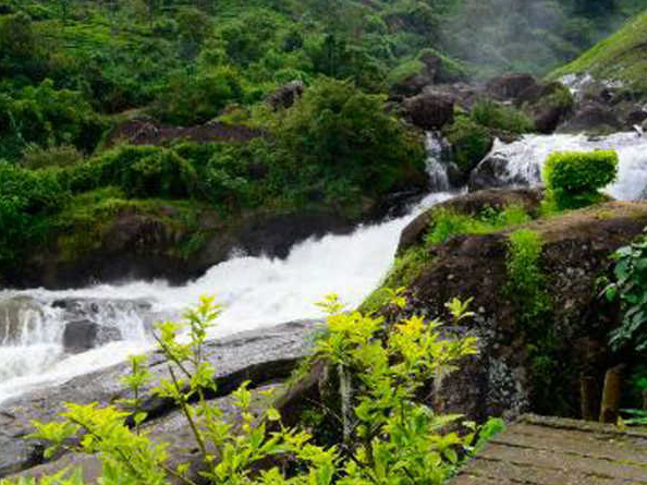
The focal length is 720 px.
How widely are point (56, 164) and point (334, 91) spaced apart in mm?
10496

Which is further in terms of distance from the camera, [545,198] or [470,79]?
[470,79]

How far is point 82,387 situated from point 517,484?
1179 cm

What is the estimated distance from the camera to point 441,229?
28.3ft

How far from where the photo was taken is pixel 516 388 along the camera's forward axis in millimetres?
6474

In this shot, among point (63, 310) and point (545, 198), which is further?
point (63, 310)

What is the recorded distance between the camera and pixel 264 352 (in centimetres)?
1284

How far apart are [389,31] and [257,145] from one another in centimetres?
4134

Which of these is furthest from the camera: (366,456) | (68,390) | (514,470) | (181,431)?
(68,390)

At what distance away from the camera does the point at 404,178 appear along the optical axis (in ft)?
74.6

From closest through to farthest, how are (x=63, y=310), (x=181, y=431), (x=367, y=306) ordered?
1. (x=367, y=306)
2. (x=181, y=431)
3. (x=63, y=310)

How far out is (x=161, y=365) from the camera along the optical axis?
42.5ft

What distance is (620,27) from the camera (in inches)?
2433

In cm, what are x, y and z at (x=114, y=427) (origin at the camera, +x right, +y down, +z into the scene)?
(-75, 66, 259)

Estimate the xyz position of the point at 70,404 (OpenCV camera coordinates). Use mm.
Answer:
(-912, 584, 2591)

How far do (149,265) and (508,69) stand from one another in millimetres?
46242

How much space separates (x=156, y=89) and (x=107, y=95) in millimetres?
2516

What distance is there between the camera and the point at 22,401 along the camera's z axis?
12.9m

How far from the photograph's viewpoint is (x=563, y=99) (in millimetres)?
33773

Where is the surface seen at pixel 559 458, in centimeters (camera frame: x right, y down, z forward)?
(87, 79, 277)

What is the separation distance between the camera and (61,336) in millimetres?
16338

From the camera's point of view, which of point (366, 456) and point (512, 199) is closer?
point (366, 456)

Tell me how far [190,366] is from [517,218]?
248 inches
